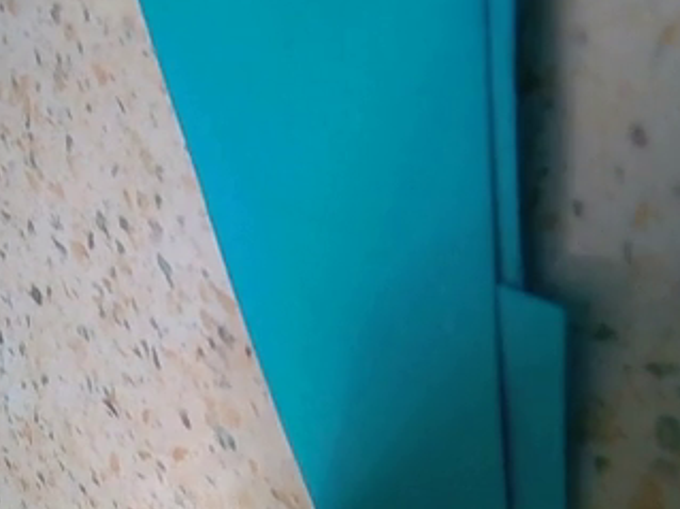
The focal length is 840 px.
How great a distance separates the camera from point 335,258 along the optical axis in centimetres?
7.9

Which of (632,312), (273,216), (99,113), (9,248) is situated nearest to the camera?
(632,312)

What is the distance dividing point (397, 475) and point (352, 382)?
0.033ft

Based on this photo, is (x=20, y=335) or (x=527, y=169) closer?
(x=527, y=169)

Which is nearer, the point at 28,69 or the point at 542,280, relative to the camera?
the point at 542,280

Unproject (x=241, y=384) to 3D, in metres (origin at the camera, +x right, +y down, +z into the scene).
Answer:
(-0.012, 0.016, 0.099)

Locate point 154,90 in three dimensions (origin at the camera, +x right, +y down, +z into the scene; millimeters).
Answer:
(-21, -19, 97)

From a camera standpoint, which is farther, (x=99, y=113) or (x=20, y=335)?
(x=20, y=335)

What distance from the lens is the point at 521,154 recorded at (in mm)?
64

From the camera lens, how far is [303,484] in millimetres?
95

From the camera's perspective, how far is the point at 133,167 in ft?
0.34

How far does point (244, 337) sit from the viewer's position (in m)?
0.10

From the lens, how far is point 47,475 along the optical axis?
15.3 cm

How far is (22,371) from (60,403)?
1.5cm

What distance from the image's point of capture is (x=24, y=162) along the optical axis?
0.13 m

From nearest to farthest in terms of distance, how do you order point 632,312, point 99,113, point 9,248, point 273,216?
point 632,312
point 273,216
point 99,113
point 9,248

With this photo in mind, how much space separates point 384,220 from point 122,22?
0.149 ft

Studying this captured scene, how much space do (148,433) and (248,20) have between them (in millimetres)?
65

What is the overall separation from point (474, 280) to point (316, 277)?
0.73 inches

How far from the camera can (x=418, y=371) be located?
2.94 inches

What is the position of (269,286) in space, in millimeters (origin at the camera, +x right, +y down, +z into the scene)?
(-7, 3, 87)

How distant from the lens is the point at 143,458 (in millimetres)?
122
